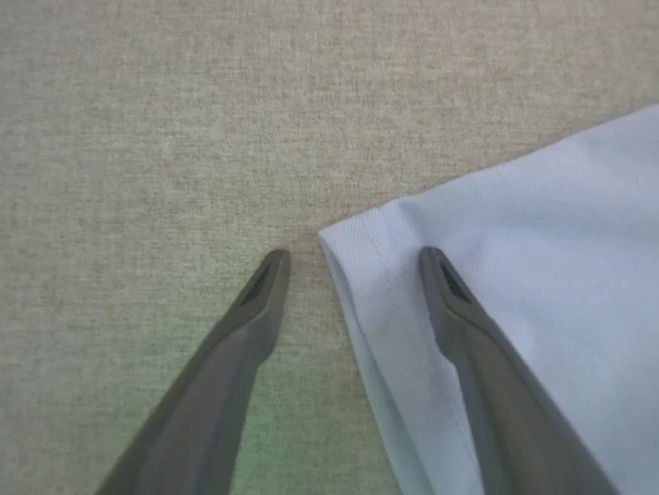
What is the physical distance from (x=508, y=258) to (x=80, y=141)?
0.141 metres

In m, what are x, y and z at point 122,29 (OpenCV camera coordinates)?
(-0.072, -0.075, 0.113)

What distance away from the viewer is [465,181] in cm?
9.9

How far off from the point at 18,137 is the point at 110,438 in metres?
0.104

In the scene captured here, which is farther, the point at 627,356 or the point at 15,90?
the point at 15,90

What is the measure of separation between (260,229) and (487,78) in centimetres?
8.6

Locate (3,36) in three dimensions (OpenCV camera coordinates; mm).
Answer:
(-120, -78, 118)

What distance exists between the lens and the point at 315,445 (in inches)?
3.93

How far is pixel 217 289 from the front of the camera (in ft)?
0.339

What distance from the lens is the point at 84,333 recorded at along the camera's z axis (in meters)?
0.107

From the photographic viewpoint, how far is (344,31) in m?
0.107

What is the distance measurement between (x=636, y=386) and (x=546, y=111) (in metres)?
0.088

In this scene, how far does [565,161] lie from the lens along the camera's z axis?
0.097 metres

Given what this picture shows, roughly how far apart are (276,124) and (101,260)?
7.0 cm

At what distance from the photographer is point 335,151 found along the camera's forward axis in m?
0.103

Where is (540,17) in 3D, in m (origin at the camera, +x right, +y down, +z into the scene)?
(0.070, -0.077, 0.104)

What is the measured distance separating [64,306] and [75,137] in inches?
2.18

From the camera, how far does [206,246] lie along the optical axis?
0.105 m

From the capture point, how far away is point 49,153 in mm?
112
